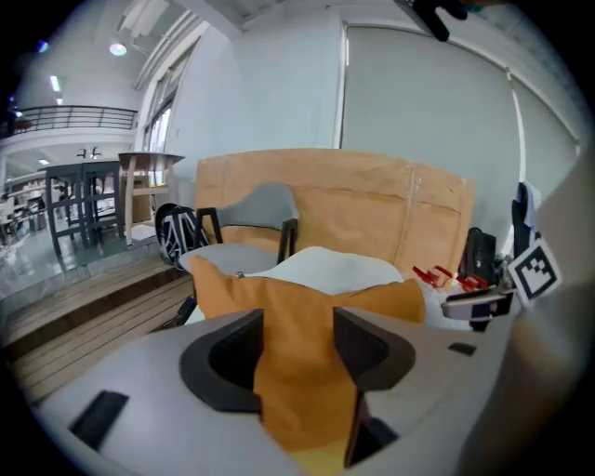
How far would I have to move to get from point column 180, row 284 to point column 191, row 153 in a straight line? Measure in inches.
around 51.8 inches
Ranking point column 180, row 284 and point column 415, row 195 by distance from the camera, which comes out farther?
point column 180, row 284
what depth is point column 404, row 274 at
Measure in inches.
around 25.0 inches
Is it the case that point column 311, row 263 lies farther from the camera than point column 222, row 223?
no
How far is point column 240, row 222 to point column 415, row 195? Measure in inches.
around 38.1 inches
How far into the scene is point column 240, row 222, counting from the camera? Measure in inches.
around 31.2 inches
Could you estimate how far point column 191, row 153 is from the camera? Measure in inches.
around 44.9 inches
From point column 404, row 274, how far is point column 311, row 263? Measure in inches.
around 23.5 inches
